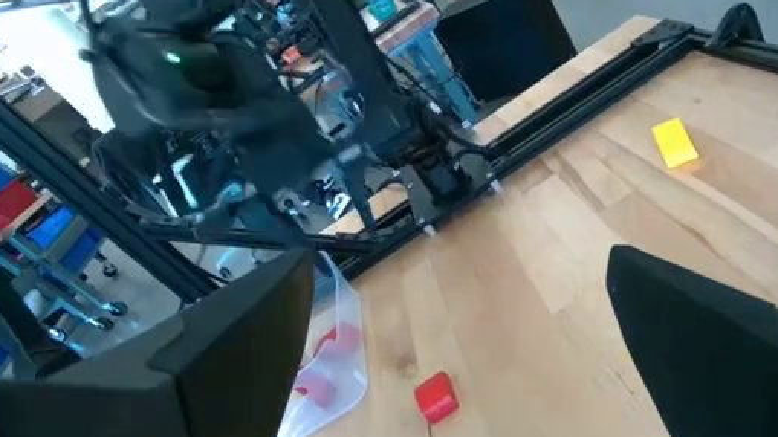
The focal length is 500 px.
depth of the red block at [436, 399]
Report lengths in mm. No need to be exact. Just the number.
434
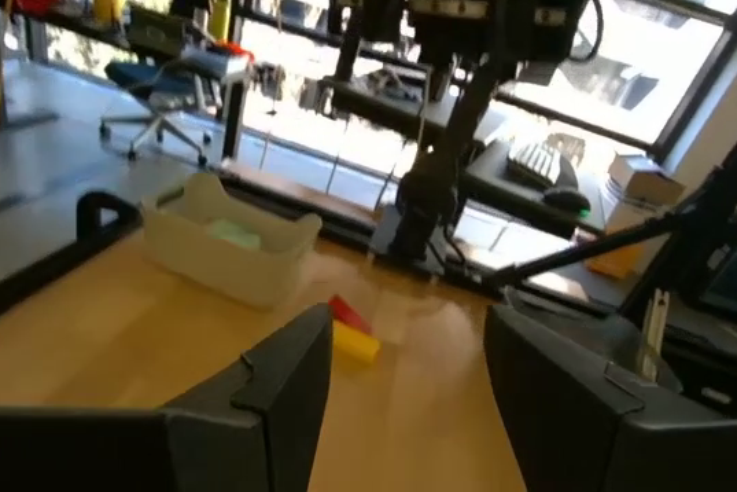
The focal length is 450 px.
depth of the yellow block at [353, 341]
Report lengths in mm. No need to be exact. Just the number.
519
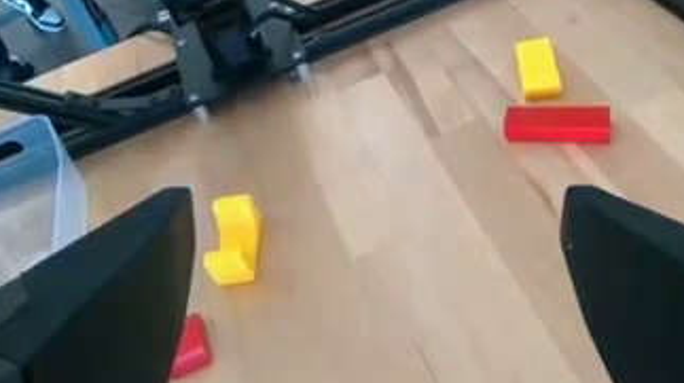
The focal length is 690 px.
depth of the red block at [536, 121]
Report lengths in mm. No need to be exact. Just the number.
524
